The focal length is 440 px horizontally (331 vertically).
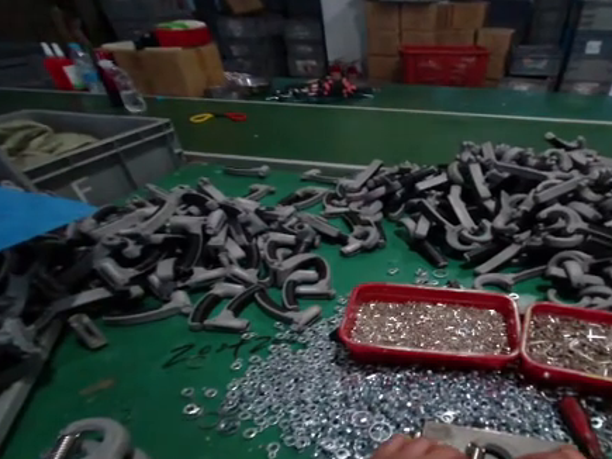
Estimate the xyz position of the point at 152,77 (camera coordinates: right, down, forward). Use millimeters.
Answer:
(-506, -704, 1789)

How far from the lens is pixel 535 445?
1.145 ft

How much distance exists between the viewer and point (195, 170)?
117.0cm

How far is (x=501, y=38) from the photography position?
388.8 centimetres

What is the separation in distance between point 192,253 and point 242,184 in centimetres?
41.0

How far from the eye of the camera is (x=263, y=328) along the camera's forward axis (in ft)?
1.920

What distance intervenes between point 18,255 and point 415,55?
3540 millimetres

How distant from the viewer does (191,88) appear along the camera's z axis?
1.851 meters

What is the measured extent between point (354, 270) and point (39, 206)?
404 millimetres

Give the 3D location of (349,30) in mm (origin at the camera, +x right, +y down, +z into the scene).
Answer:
(473, -2497, 4413)

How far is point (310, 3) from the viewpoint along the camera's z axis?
717.1 centimetres

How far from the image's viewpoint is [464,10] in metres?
3.833

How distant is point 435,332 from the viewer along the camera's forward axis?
481 millimetres

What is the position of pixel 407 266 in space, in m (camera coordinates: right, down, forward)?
(0.167, 0.081, 0.690)

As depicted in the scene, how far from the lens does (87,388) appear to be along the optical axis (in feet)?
1.767
